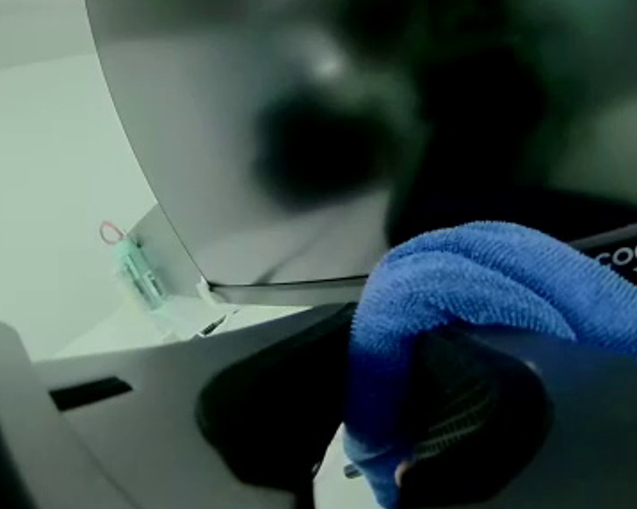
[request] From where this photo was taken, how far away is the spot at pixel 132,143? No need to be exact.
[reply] 20 centimetres
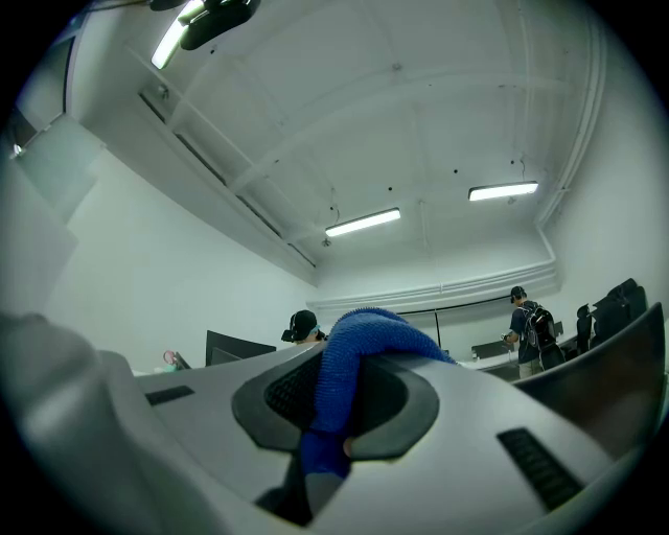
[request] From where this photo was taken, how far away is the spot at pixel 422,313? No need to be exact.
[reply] 287 centimetres
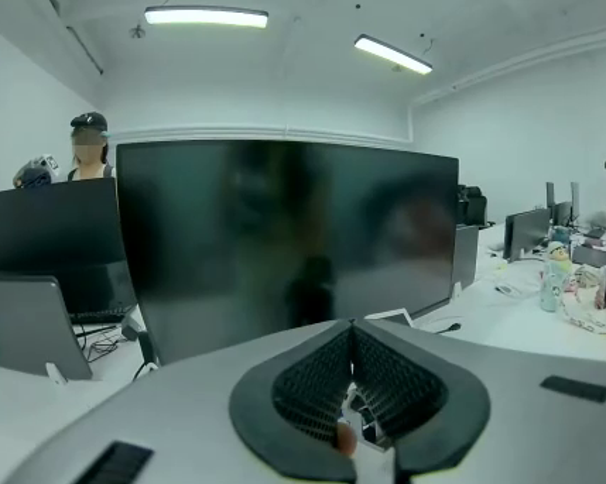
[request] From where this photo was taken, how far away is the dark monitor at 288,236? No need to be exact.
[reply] 31 centimetres
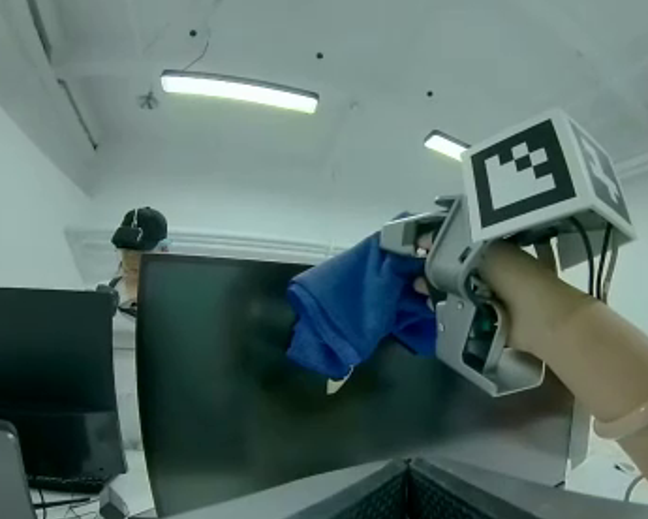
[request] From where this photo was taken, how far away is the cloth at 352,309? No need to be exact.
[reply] 25 centimetres
